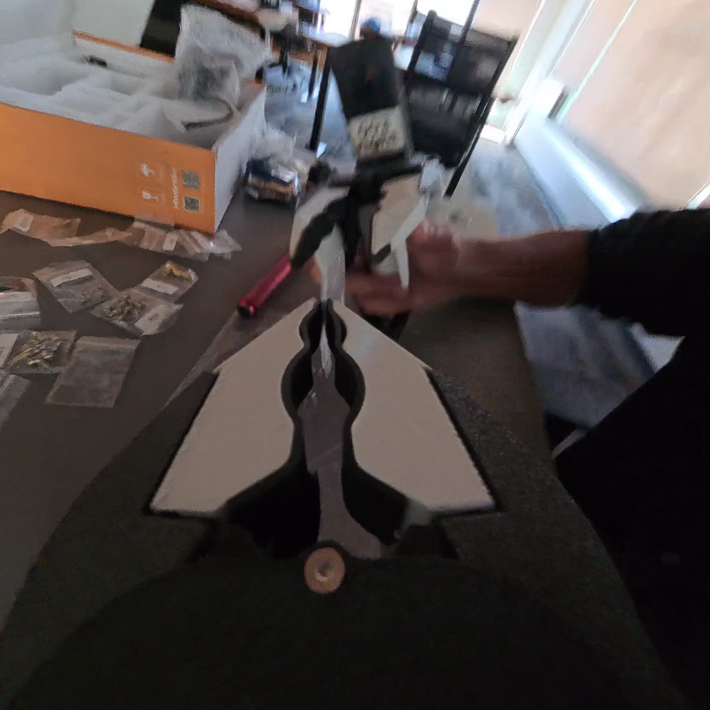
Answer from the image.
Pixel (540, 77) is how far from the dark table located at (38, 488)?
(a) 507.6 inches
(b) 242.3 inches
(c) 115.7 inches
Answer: (b) 242.3 inches
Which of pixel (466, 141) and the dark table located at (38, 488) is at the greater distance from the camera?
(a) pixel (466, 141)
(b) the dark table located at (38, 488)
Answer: (a) pixel (466, 141)
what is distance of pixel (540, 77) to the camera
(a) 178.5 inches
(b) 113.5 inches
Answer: (a) 178.5 inches
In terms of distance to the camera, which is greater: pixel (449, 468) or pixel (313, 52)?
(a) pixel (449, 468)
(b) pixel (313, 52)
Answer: (b) pixel (313, 52)
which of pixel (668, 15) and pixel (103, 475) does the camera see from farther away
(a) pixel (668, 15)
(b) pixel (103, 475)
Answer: (a) pixel (668, 15)
